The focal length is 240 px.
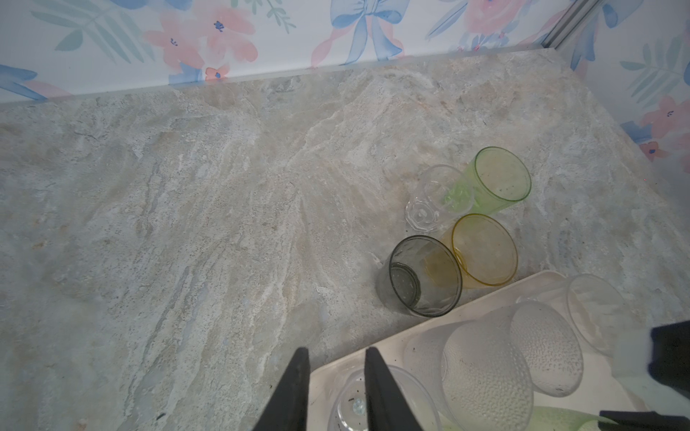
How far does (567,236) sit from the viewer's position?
1.228ft

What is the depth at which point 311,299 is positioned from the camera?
0.286m

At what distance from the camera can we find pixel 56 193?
0.951 ft

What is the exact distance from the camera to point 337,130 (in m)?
0.386

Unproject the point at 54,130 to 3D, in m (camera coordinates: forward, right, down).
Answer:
(0.319, -0.375, -0.110)

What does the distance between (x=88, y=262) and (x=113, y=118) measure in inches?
7.57

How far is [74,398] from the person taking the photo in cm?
22.4

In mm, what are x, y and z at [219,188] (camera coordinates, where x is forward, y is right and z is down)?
(322, -160, -39)

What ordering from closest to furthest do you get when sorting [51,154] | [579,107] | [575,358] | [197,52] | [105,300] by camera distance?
[575,358], [105,300], [51,154], [197,52], [579,107]

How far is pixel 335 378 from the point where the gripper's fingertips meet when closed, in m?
0.194

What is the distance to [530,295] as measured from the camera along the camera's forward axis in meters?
0.325

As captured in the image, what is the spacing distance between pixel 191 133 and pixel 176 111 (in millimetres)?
44

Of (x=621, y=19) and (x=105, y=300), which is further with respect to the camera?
(x=621, y=19)

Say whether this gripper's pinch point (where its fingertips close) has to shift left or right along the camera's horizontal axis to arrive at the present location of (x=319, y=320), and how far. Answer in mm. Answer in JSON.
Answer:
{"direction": "left", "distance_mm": 23}

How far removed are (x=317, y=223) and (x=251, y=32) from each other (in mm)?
298

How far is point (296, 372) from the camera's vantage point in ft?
0.256

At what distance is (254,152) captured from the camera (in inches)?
13.75

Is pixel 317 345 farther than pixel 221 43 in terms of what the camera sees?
No

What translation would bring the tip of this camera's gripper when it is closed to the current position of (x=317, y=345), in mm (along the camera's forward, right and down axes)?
(175, -25, 79)

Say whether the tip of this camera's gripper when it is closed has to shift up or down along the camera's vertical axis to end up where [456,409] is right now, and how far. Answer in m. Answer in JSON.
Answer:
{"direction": "down", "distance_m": 0.077}

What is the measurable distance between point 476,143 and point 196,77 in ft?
1.582

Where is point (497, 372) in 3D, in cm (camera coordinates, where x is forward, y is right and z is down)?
(18.8, 12.2, 11.1)

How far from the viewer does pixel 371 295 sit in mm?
299

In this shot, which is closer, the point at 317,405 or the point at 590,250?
the point at 317,405

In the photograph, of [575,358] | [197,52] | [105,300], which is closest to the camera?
[575,358]

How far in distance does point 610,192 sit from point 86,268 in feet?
2.529

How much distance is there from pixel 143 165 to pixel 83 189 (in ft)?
0.223
